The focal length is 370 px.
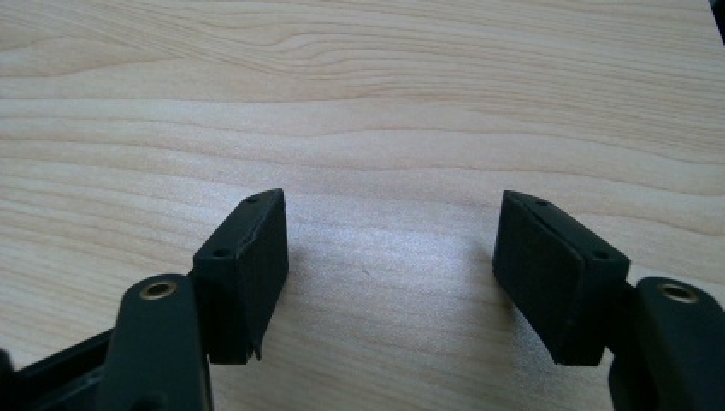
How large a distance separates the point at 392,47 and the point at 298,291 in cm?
10.5

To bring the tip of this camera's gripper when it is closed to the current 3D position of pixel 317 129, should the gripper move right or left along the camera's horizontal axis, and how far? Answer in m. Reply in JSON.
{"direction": "left", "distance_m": 0.024}

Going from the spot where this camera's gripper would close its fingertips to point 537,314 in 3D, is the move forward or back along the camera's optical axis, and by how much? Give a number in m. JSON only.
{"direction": "back", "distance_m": 0.036}

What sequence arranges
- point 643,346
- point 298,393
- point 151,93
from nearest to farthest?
point 643,346 → point 298,393 → point 151,93

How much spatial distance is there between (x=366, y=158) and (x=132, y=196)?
0.08m

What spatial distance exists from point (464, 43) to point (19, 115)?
17.0 centimetres

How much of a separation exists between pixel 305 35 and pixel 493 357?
138 millimetres

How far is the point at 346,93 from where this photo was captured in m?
0.14

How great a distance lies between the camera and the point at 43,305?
10.0cm

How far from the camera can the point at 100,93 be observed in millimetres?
138

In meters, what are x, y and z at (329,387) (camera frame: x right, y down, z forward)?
(-0.008, 0.045, 0.091)

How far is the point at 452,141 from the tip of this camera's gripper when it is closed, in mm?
40

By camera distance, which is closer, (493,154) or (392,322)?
(392,322)

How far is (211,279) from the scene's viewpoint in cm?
6.0

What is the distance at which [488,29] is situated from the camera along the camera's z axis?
0.16 meters

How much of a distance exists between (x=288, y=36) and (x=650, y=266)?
5.98 inches

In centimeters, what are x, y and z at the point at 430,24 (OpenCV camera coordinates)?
(2.9, -7.7, 15.9)

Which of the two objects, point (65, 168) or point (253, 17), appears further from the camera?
point (253, 17)

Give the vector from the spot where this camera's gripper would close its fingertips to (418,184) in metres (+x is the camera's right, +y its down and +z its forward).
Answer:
(0.009, -0.013, 0.007)

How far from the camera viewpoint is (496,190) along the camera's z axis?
11.9 centimetres

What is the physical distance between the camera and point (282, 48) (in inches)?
5.94

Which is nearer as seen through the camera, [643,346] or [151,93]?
[643,346]

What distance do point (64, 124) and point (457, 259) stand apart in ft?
0.47

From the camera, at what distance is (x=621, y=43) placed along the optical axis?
15.4 cm

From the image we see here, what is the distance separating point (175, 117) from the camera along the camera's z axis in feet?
0.43

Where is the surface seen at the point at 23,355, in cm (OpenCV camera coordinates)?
(-8.6, 3.8, 9.4)

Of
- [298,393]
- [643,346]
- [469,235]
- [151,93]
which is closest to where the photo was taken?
[643,346]
